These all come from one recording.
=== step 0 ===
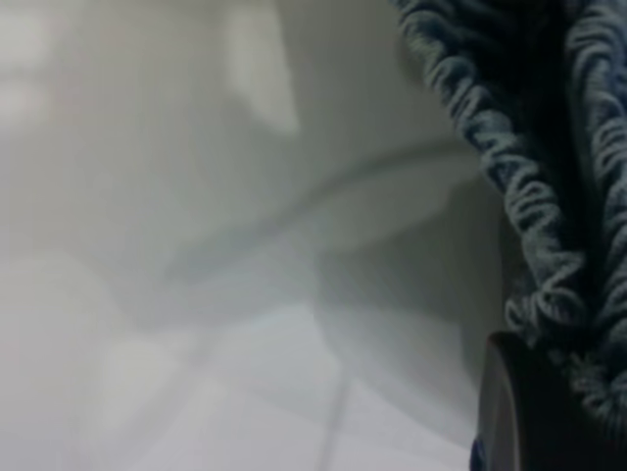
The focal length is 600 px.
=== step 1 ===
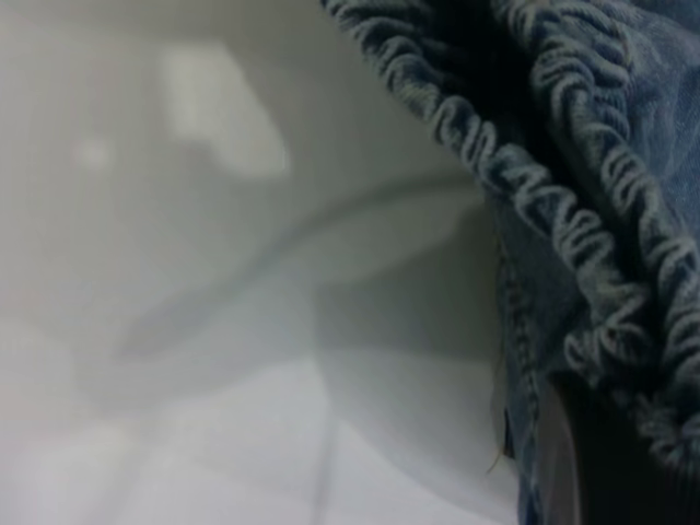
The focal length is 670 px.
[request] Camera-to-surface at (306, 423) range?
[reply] 201mm
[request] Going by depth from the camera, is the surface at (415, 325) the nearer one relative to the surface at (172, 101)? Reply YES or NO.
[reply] NO
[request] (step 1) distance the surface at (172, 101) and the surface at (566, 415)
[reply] 121mm
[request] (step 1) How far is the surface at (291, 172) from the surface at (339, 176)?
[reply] 14mm
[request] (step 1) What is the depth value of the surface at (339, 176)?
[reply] 189mm
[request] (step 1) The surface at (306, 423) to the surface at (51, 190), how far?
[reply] 96mm
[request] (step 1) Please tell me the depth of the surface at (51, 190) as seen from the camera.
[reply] 165mm
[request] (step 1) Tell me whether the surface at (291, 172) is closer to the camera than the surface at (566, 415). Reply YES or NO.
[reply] NO
